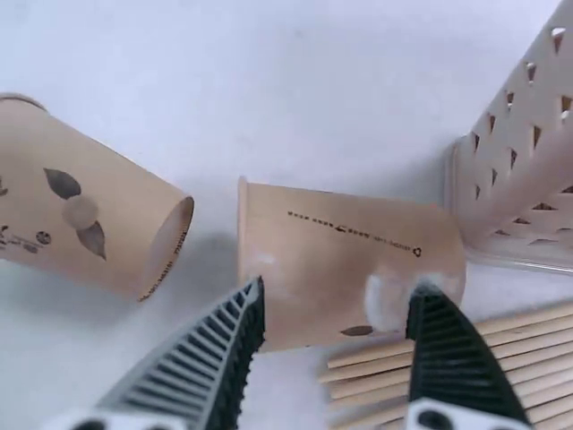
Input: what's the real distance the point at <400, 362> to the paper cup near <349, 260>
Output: 7.5 centimetres.
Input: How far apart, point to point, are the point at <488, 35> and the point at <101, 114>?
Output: 23.3 centimetres.
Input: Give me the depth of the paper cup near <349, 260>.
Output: 14.0 centimetres.
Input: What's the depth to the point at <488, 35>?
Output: 24.4 centimetres.
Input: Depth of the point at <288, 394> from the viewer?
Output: 18.7 centimetres.
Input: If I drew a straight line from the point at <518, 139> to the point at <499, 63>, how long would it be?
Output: 11.9 centimetres.
